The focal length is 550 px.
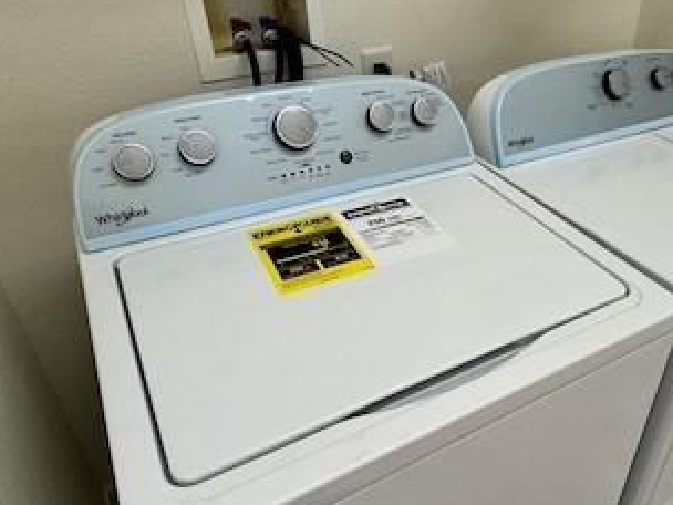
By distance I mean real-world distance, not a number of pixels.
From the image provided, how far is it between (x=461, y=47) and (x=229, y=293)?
97cm

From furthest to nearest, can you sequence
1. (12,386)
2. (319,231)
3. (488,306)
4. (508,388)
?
(12,386) > (319,231) > (488,306) > (508,388)

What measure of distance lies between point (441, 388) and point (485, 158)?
2.21 feet

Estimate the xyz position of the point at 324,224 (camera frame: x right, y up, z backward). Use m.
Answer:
(-0.01, 0.05, -0.98)

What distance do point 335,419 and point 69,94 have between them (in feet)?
2.91

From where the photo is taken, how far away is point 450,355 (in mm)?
683

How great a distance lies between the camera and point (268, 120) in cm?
102

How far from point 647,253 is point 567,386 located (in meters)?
0.32

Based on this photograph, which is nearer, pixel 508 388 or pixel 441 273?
pixel 508 388

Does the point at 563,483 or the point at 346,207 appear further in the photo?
the point at 346,207

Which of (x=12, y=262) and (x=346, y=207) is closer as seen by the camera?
(x=346, y=207)

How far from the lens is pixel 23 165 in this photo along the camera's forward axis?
1229 millimetres

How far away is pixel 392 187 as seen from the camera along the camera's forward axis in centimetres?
109

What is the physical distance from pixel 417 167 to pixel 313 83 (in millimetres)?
251

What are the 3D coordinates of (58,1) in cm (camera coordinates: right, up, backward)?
(-46, 44, -112)

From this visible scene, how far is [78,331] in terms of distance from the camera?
1460mm

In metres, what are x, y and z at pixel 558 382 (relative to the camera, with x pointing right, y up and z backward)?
(0.29, -0.17, -0.67)

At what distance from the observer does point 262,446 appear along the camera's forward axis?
621 millimetres

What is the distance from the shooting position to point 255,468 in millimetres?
601

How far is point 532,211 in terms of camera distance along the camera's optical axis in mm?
968

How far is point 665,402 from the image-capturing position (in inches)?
33.8

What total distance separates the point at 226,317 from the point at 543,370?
0.43m

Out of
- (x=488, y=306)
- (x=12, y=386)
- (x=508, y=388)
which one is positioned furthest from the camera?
(x=12, y=386)
